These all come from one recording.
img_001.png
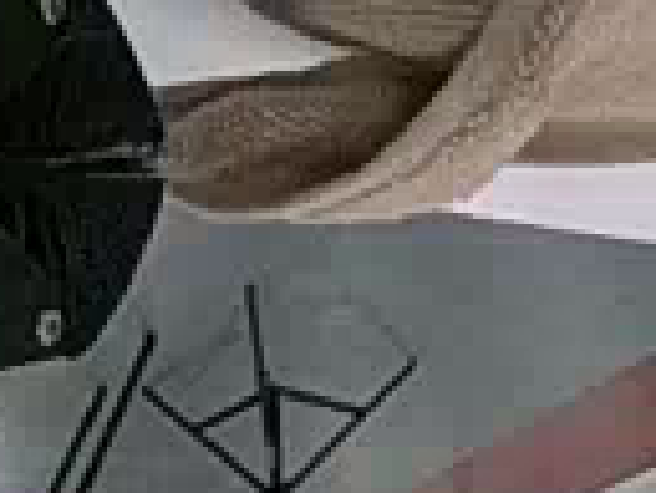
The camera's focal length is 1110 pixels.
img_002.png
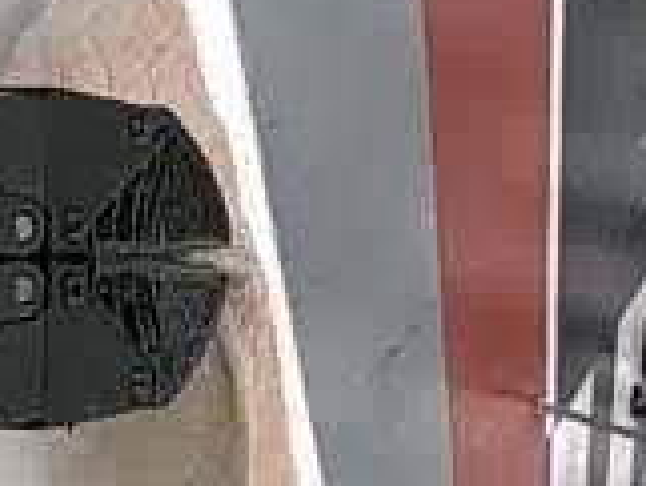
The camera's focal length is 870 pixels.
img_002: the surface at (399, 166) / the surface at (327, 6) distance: 0.5 m
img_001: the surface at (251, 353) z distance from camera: 2.8 m
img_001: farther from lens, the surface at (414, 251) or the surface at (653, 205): The surface at (414, 251)
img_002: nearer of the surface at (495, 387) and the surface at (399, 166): The surface at (399, 166)
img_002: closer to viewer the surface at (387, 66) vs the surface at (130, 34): The surface at (130, 34)
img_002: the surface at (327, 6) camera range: 1.9 m
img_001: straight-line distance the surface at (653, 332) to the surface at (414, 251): 0.9 m
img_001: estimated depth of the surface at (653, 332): 2.9 m
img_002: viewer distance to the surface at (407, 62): 2.2 m
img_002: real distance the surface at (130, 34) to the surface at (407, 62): 1.9 m
